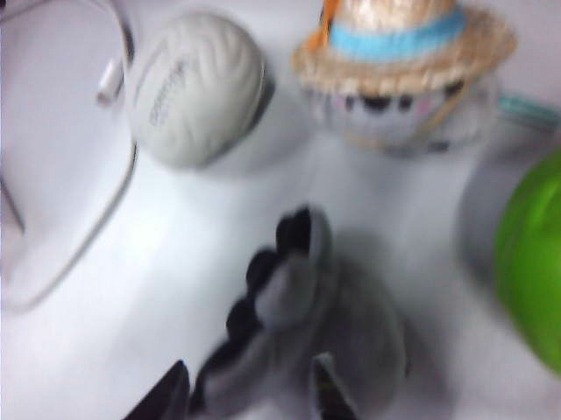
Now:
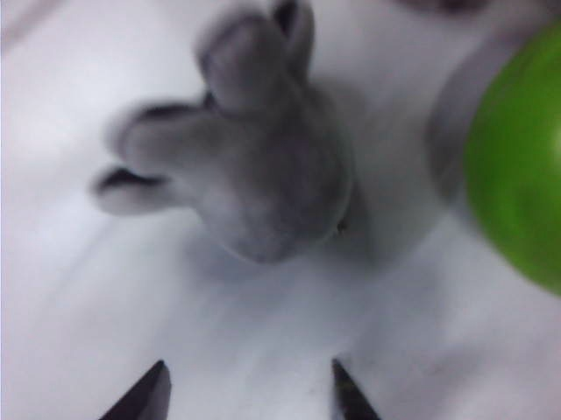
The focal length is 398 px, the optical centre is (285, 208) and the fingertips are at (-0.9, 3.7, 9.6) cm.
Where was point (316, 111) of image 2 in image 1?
[352, 291]
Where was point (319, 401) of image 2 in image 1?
out of view
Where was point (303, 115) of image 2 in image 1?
[342, 302]
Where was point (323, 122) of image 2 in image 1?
[359, 299]
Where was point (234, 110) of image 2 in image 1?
[284, 328]
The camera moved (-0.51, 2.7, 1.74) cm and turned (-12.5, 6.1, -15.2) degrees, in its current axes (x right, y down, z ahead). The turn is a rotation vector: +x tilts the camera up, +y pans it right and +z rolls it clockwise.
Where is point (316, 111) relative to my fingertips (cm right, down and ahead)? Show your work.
Match in image 1: (352, 291)
Lens distortion: small
Corrected for the turn = (352, 291) rotated by (12.5, -6.1, 15.2) degrees = (296, 212)
Shift in y = 212 − 111 = 101 px
Pixels from centre = 212 − 208 = 4 px
Depth = (focal length × move down − pixels from centre × move ahead) ÷ shift = (398 × 2.7 − 4 × 1.74) ÷ 101 = (1074.6 − 6.96) ÷ 101 = 1067.64 ÷ 101 = 10.6 cm
Right of the camera = (x − centre x) × depth ÷ focal length = (316 − 285) × 10.6 ÷ 398 = 0.8 cm
Down from the camera = (y − centre y) × depth ÷ focal length = (111 − 208) × 10.6 ÷ 398 = -2.6 cm
From the fingertips = (right, down, depth) − fingertips = (0.8, -2.6, 10.6) − (-0.9, 3.7, 9.6) = (1.7, -6.3, 1.0) cm
Between the fingers? no
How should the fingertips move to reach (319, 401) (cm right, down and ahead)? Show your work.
Match in image 1: out of view, so can't triangulate
Depth by eye ≈ 14.6 cm
Right of the camera = (x − centre x) × depth ÷ focal length = (319 − 285) × 14.6 ÷ 398 = 1.2 cm
Down from the camera = (y − centre y) × depth ÷ focal length = (401 − 208) × 14.6 ÷ 398 = 7.1 cm
From the fingertips = (right, down, depth) − fingertips = (1.2, 7.1, 14.6) − (-0.9, 3.7, 9.6) = (2.1, 3.4, 5.0) cm
Between the fingers? no
